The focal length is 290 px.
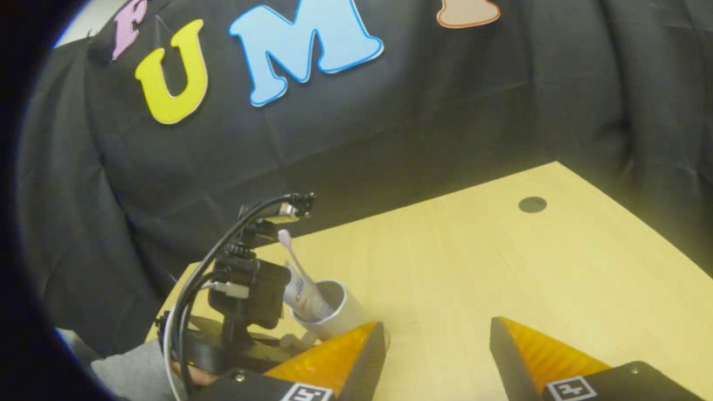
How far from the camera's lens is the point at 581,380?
0.054 meters

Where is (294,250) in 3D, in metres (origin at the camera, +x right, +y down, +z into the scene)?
(-0.163, 0.142, 0.702)

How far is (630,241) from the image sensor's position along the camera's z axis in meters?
0.271

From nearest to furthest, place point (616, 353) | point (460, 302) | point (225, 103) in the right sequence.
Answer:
point (616, 353) → point (460, 302) → point (225, 103)

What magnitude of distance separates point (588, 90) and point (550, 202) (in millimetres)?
356

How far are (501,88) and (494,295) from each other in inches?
20.27

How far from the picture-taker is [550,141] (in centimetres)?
56.6

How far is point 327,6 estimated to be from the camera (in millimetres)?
514

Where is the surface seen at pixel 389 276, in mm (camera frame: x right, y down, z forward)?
(54, 155, 486)

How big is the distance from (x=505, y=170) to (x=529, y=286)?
40.7cm

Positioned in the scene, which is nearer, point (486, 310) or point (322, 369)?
point (322, 369)

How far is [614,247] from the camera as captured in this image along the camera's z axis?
0.932 feet

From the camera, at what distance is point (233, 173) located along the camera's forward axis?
2.527 feet

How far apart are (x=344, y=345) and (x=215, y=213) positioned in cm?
85.9

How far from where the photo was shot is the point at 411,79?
1.864ft

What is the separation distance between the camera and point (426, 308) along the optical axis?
15.14 inches

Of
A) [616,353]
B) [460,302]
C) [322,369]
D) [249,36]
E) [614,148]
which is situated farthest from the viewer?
[249,36]

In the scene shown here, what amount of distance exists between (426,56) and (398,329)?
61.1cm

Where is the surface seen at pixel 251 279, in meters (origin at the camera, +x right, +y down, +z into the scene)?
(-0.111, 0.088, 0.263)

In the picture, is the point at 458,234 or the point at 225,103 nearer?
the point at 458,234

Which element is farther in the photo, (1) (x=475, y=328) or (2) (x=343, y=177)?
(2) (x=343, y=177)

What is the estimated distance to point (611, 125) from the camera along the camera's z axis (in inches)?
18.13

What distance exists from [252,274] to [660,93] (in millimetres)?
803
